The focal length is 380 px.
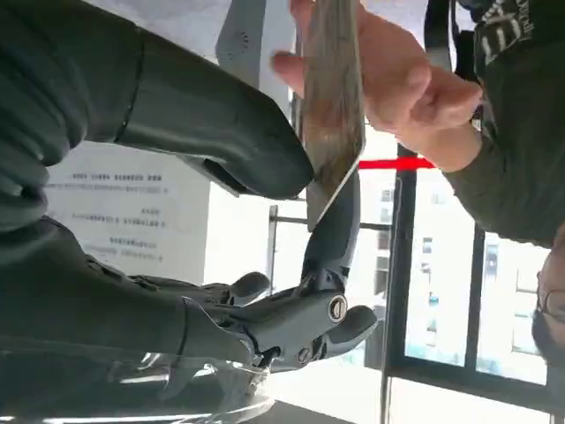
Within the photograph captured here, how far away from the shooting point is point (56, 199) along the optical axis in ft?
11.838

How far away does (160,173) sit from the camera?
10.318 ft

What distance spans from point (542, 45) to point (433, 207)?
2.618 m

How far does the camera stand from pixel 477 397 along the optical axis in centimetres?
279.5

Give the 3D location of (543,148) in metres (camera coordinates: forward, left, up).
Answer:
(0.636, -0.459, 0.111)

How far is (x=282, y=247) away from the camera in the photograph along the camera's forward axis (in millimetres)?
3791

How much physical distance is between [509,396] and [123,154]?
3571 millimetres

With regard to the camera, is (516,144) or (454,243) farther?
(454,243)

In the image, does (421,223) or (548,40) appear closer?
(548,40)

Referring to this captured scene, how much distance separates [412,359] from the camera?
310.2 centimetres

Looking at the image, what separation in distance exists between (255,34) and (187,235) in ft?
6.562

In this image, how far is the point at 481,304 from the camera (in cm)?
287.5

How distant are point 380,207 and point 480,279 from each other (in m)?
1.006

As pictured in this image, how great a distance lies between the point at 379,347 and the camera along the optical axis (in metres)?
3.238

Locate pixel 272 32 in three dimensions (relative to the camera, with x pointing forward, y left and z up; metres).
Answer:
(1.291, 0.032, 0.605)

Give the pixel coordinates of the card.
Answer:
(330,107)

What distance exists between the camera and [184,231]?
3.007 metres
